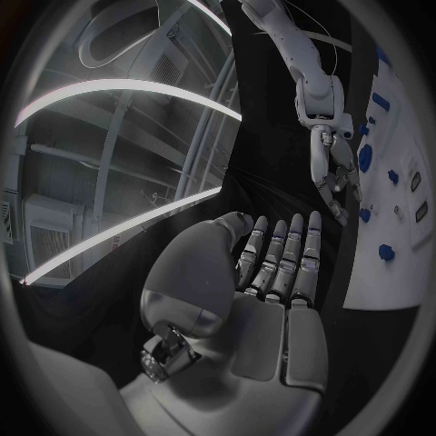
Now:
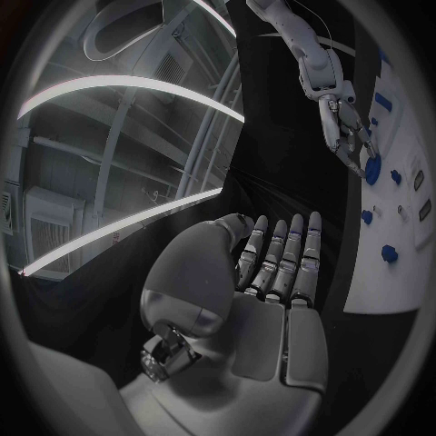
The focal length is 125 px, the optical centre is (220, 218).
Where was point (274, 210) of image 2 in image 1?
[274, 208]
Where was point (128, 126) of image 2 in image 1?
[125, 129]
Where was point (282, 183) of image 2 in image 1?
[280, 181]
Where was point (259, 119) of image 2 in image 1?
[256, 117]
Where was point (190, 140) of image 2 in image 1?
[187, 140]
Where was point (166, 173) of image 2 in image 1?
[165, 174]
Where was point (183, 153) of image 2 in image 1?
[180, 154]
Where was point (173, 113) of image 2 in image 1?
[170, 114]
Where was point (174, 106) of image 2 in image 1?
[171, 107]
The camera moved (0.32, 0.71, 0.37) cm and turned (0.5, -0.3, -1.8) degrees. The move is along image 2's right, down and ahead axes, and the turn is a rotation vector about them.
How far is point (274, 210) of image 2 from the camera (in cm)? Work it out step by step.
Same point in image 1: (274, 208)
Lens distortion: small
With the camera's turn undone = (274, 208) rotated by (-0.5, 0.3, 1.8) degrees = (275, 211)
Parallax in x = 275 − 274 = 1 px, too small to triangulate
Estimated depth ≈ 97.7 cm
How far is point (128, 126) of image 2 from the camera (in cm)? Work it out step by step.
Same point in image 1: (125, 129)
Lens distortion: too large to triangulate
Estimated depth ≈ 134.0 cm
